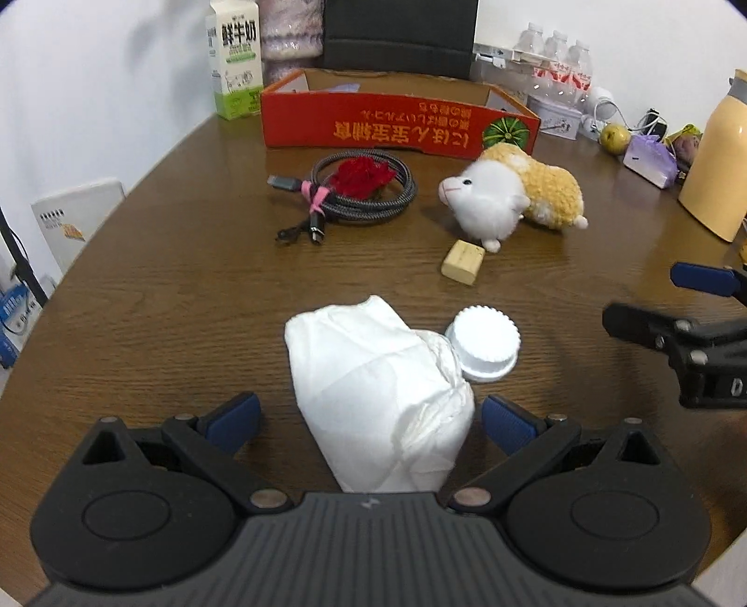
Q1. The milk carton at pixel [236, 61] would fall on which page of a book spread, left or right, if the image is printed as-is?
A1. left

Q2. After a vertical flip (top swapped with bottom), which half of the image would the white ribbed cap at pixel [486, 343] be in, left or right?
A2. right

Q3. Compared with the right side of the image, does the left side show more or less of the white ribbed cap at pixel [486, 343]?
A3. less

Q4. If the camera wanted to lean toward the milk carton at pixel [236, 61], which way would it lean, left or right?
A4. left

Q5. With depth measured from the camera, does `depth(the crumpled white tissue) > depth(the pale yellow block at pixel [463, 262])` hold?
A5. no

